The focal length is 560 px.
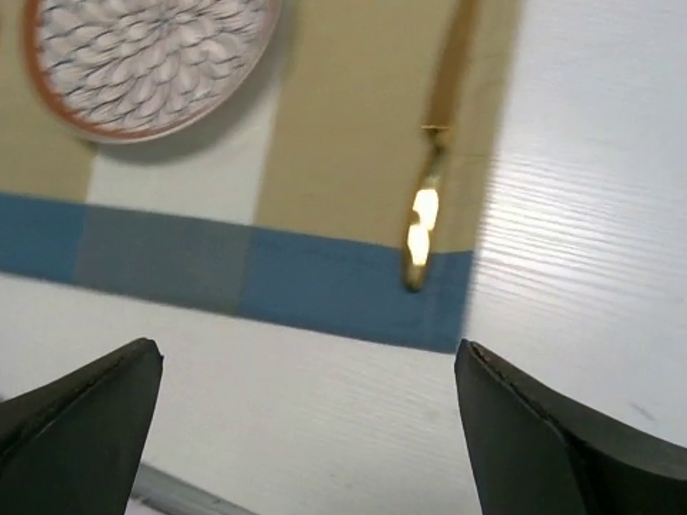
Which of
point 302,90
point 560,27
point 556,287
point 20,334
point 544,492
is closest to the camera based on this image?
point 544,492

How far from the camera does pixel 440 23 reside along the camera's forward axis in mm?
375

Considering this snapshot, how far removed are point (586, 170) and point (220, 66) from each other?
258 mm

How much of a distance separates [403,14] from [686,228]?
22.1cm

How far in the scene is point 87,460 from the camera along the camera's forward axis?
0.104m

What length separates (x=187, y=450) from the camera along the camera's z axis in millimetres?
374

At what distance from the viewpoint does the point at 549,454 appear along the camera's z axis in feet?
0.290

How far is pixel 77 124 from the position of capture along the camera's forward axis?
1.318 feet

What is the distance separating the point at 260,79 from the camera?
0.401m

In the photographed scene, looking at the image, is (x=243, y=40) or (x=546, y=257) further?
(x=243, y=40)

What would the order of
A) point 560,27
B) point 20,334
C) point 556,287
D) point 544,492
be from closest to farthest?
point 544,492 → point 556,287 → point 560,27 → point 20,334

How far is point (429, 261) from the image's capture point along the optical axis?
13.83 inches

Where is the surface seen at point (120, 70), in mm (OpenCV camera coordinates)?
(-168, -141, 425)

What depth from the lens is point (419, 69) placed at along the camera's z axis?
0.373m

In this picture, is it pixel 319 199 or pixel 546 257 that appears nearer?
pixel 546 257

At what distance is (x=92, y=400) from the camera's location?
0.348 ft

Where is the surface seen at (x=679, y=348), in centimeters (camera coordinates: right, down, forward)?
(18.7, 5.1, 31.1)

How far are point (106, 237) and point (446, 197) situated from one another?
0.812 ft

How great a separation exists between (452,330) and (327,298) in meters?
0.082

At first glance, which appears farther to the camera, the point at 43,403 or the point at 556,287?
the point at 556,287

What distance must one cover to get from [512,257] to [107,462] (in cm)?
27.7

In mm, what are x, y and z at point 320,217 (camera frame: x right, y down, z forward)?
(-15, -26, 373)

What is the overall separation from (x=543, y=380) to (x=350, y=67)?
237 millimetres
